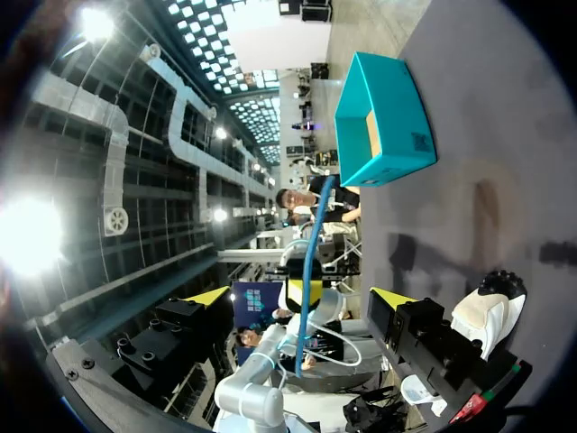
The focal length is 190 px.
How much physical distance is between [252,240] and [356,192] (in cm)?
606.7

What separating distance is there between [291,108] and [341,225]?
580.5 cm

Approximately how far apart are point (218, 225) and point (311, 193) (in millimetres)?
5778

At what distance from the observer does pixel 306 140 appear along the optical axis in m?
6.697

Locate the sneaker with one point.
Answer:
(491,311)

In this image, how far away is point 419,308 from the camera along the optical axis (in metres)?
0.068

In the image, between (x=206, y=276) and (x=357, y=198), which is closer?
(x=357, y=198)

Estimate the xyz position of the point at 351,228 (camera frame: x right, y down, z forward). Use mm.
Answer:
(777, 105, 2880)

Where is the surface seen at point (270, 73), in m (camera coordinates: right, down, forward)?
(-1.114, -5.319, 5.223)

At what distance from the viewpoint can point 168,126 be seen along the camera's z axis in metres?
3.831

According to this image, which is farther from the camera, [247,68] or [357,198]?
[247,68]

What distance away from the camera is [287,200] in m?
1.689

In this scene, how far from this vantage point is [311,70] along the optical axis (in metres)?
4.132

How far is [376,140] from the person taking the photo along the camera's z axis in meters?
0.608

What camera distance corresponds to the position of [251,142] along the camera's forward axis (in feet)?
23.712

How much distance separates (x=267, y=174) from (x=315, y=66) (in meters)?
4.452

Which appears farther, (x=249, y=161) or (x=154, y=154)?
(x=249, y=161)

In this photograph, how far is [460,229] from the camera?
0.865 ft
